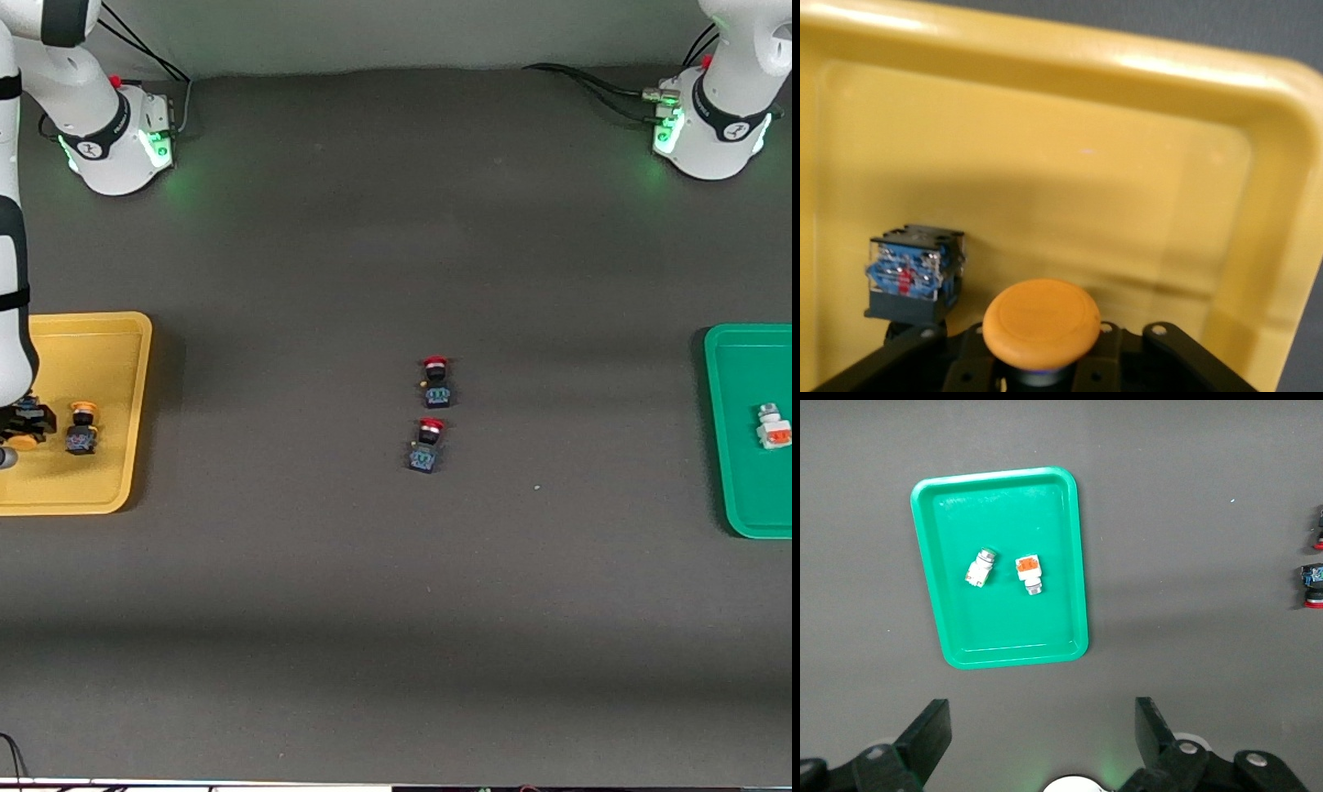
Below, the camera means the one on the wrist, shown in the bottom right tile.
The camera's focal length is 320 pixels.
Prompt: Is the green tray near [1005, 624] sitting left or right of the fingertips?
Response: Left.

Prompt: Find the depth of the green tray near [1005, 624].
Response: Around 585 millimeters.

